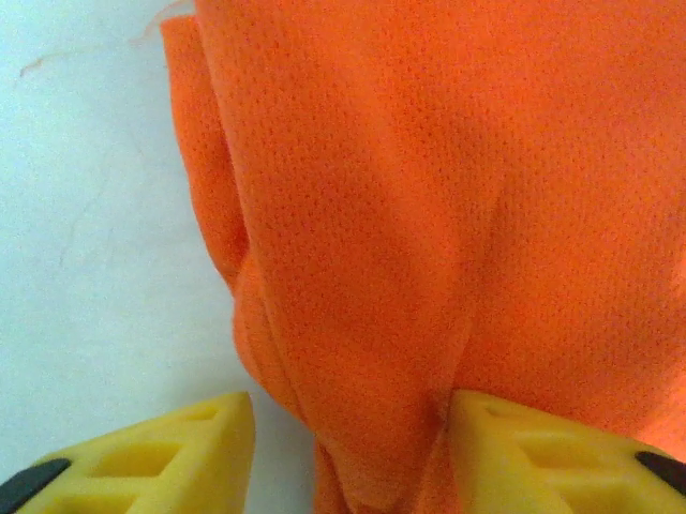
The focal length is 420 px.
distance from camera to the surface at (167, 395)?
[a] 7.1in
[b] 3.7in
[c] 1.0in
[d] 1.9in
b
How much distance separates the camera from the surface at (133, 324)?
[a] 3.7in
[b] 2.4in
a
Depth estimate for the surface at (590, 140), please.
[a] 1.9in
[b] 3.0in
b
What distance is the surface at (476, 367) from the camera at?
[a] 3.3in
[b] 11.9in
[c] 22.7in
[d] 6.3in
a
